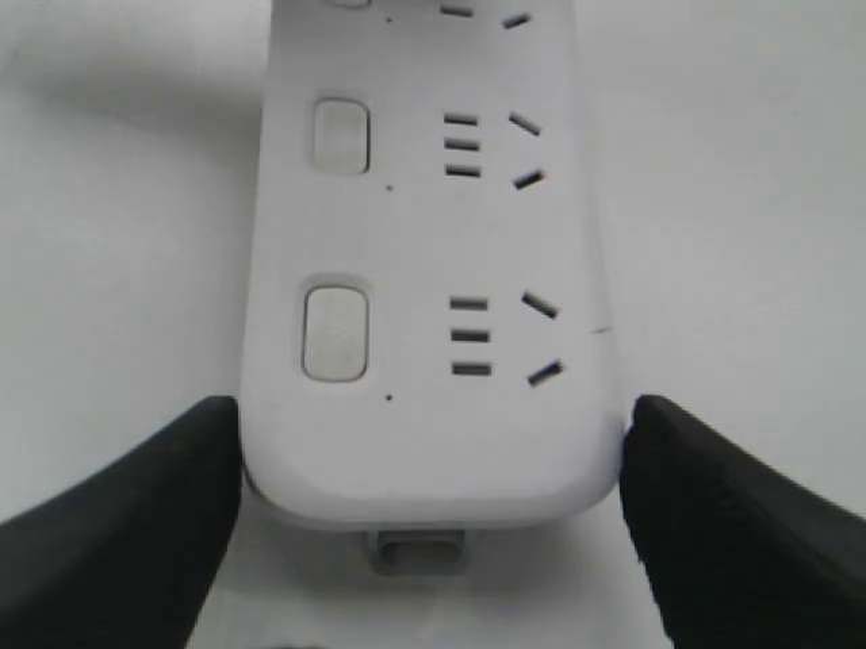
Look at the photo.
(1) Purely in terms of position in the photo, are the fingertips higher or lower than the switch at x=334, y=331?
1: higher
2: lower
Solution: 2
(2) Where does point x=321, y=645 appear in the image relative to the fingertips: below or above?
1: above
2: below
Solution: 2
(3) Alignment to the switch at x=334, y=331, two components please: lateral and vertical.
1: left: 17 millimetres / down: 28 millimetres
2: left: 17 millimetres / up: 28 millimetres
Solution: 2
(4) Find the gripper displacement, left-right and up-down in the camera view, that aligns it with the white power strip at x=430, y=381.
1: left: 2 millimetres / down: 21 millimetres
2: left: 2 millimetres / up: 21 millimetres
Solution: 2
